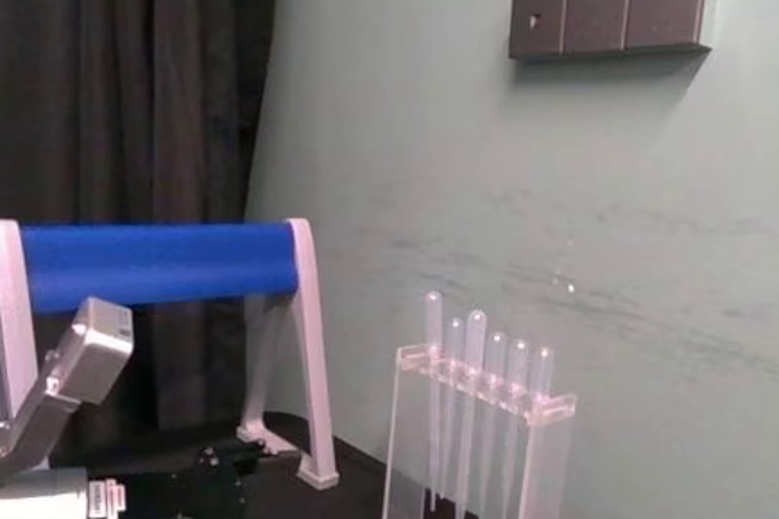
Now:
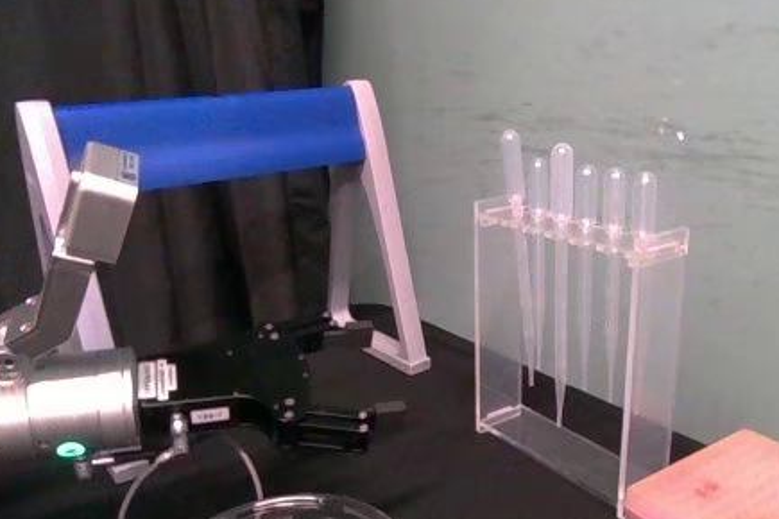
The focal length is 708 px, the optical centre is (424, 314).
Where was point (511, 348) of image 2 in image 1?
[417, 474]
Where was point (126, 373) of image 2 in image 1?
[81, 494]
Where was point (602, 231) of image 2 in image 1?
[506, 389]
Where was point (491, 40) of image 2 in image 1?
[412, 178]
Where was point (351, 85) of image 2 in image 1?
[291, 222]
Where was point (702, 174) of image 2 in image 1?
[587, 323]
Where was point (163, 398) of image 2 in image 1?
[113, 518]
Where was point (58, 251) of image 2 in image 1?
[50, 390]
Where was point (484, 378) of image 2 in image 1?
[391, 501]
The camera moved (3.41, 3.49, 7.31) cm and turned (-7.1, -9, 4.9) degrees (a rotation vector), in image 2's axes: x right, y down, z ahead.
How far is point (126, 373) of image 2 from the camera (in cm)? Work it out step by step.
Same point in image 1: (81, 494)
Lens distortion: small
With the camera's turn undone = (81, 494) rotated by (7.1, 9, -4.9) degrees = (227, 417)
Shift in x = 227 − 126 = 101 px
Pixels from centre = 227 − 424 = -197 px
Depth = (focal length × move right − pixels from centre × move ahead) ÷ shift = (708 × 3.41 − (-197) × 7.31) ÷ 101 = (2414.28 − (-1440.07)) ÷ 101 = 3854.35 ÷ 101 = 38.2 cm
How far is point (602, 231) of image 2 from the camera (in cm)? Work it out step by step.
Same point in image 1: (506, 389)
Lens distortion: small
With the camera's turn undone = (506, 389) rotated by (7.1, 9, -4.9) degrees = (624, 290)
Shift in y = 290 − 231 = 59 px
Pixels from centre = 290 − 314 = -24 px
Depth = (focal length × move down − pixels from centre × move ahead) ÷ shift = (708 × 3.49 − (-24) × 7.31) ÷ 59 = (2470.92 − (-175.44)) ÷ 59 = 2646.36 ÷ 59 = 44.9 cm
